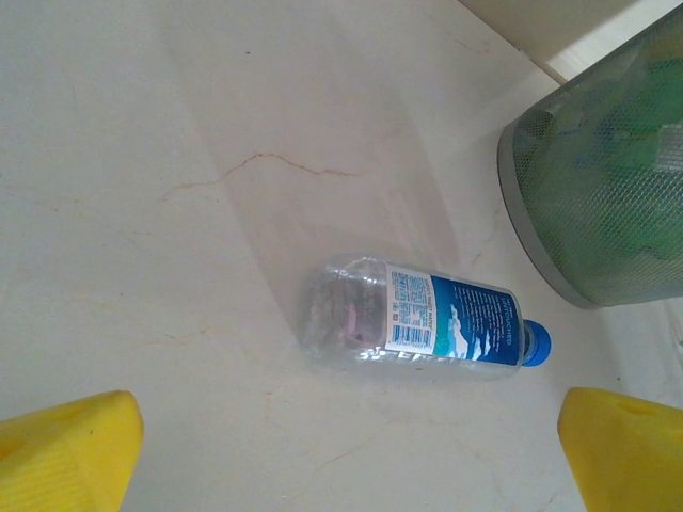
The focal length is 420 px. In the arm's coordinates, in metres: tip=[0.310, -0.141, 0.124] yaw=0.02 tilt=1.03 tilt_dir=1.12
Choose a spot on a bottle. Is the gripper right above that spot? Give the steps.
Bottle: at (374, 312)
Going straight down, the gripper lands at: (192, 426)
Gap right in the image ~ 0.061 m
Gap up in the image ~ 0.048 m
Image right, in the arm's axes = (cos(yaw), sin(yaw)) = (cos(0.02), sin(0.02)) = (1.000, 0.020)
Image up, in the arm's axes = (-sin(yaw), cos(yaw)) = (-0.020, 1.000)
Move = gap right * image right + gap up * image up = 0.061 * (1.000, 0.020) + 0.048 * (-0.020, 1.000) = (0.060, 0.049) m
New position = tip + move = (0.310, -0.141) + (0.060, 0.049) = (0.370, -0.092) m
Length of the move = sqrt(0.060**2 + 0.049**2) = 0.077 m
Lined up (within 0.02 m)? 0.077 >= 0.02, so no
